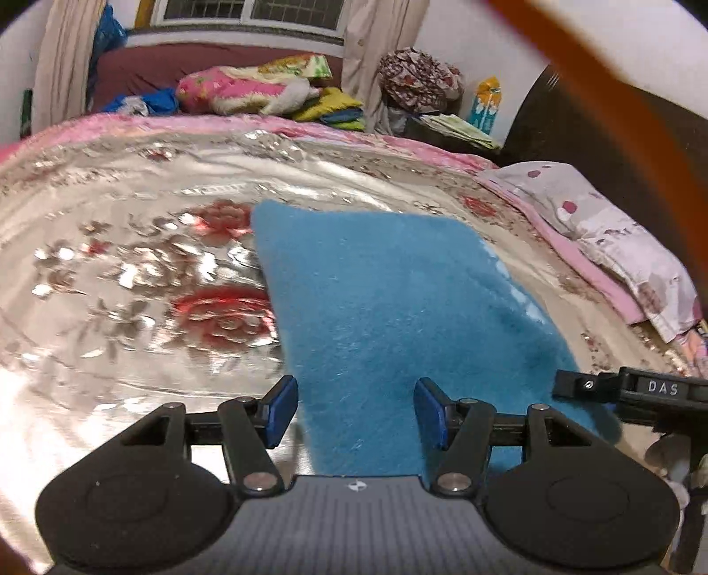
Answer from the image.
<question>In the actual world, point 414,92 is how far from point 514,178?</question>
<answer>1137 millimetres or so.</answer>
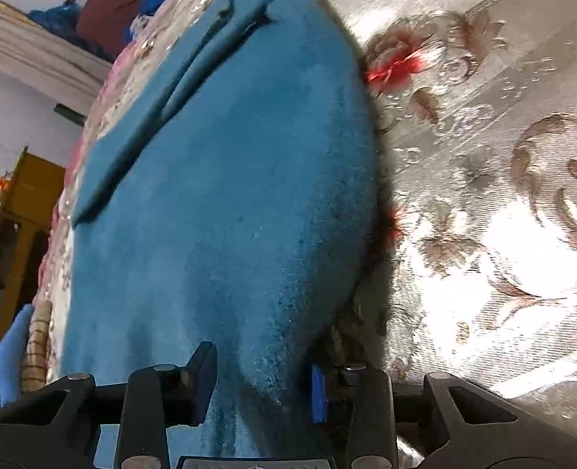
<question>In the actual world, point 506,2 is how far from point 356,138?</question>
<answer>101 millimetres or so.</answer>
